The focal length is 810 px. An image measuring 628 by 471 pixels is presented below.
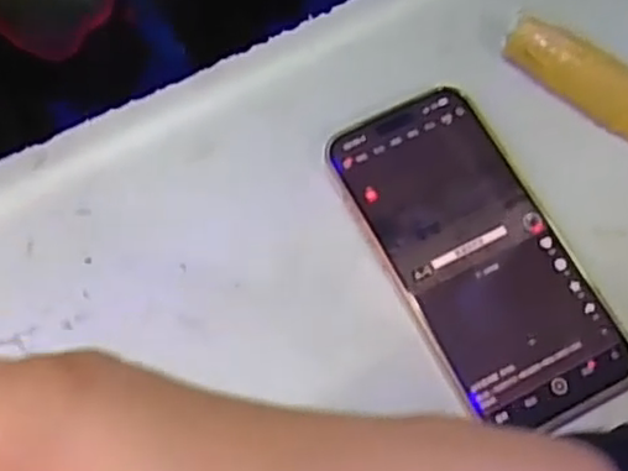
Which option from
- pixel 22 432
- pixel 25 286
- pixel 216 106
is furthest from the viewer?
pixel 216 106

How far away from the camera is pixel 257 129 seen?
0.407 metres

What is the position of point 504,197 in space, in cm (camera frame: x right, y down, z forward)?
(9.0, -1.8, 38.1)

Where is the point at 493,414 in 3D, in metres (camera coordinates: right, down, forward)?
(0.076, 0.076, 0.343)

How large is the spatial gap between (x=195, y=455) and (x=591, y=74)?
0.302 meters

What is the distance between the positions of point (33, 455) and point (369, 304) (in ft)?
0.713

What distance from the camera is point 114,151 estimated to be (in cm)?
40.8

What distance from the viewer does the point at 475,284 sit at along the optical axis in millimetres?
366

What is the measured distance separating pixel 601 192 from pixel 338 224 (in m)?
0.130

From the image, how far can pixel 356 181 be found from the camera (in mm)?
383

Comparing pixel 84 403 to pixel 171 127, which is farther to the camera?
pixel 171 127

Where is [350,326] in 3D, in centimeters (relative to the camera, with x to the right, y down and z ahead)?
(1.6, 4.0, 35.6)

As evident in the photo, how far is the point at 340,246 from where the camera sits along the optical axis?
372 mm

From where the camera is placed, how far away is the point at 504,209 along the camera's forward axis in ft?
1.240

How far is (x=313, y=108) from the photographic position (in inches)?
15.98

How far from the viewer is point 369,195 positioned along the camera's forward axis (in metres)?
0.380

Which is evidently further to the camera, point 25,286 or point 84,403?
point 25,286

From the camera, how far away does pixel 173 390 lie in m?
0.170

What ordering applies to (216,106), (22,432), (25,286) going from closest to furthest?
(22,432)
(25,286)
(216,106)

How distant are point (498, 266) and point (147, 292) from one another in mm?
162

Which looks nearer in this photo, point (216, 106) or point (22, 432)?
point (22, 432)

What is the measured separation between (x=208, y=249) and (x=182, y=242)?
1.3 centimetres

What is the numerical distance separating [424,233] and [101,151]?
0.167 m
